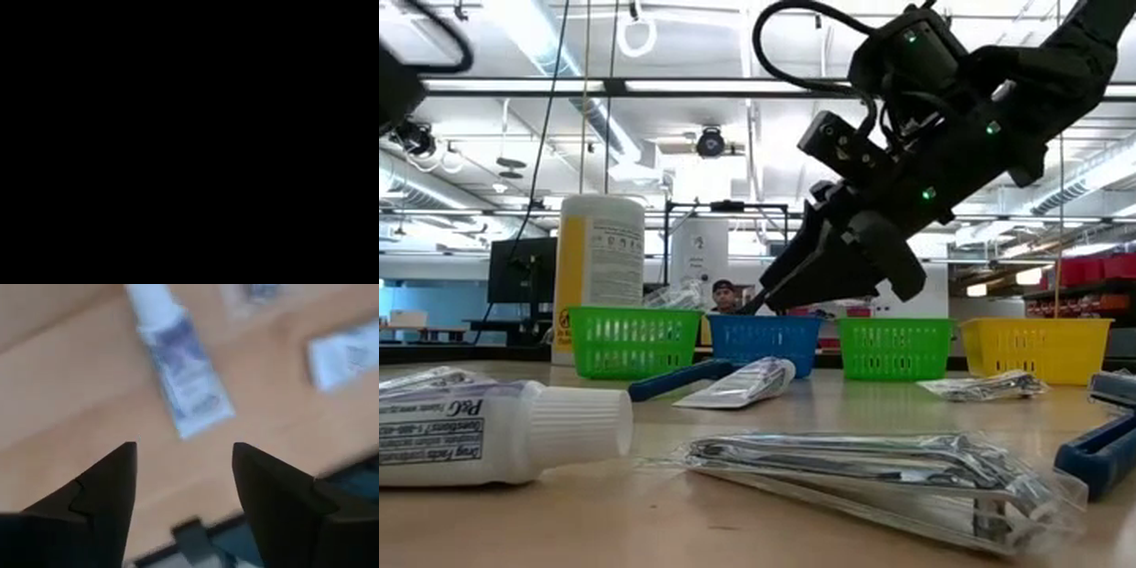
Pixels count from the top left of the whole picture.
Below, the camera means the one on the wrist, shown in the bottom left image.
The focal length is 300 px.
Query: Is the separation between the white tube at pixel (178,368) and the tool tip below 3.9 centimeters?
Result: nope
